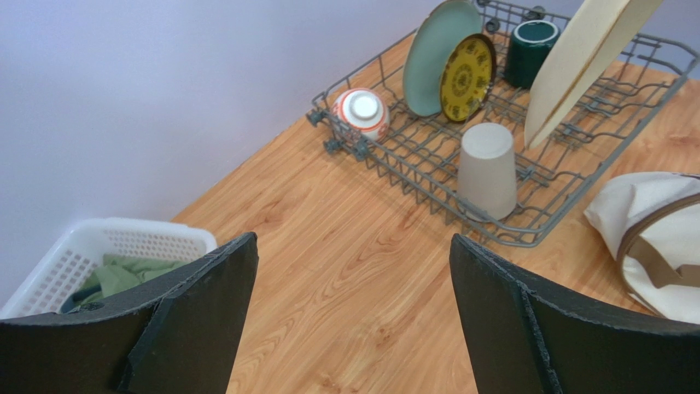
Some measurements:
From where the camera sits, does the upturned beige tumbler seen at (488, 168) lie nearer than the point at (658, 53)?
yes

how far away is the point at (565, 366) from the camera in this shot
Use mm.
about 68 mm

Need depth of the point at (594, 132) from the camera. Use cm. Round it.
about 58 cm

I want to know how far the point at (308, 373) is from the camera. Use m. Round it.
about 0.45 m

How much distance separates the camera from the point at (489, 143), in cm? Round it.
about 43 cm

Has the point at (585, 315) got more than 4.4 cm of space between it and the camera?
yes

